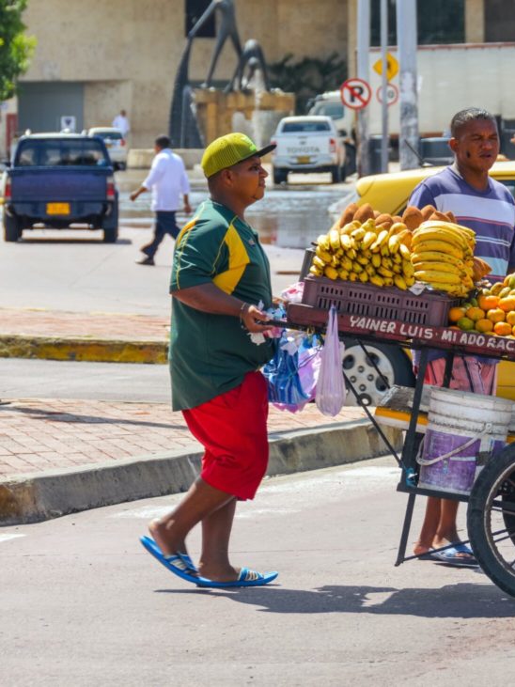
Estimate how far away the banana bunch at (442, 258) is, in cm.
1208.2
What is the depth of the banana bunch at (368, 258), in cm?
1205.4
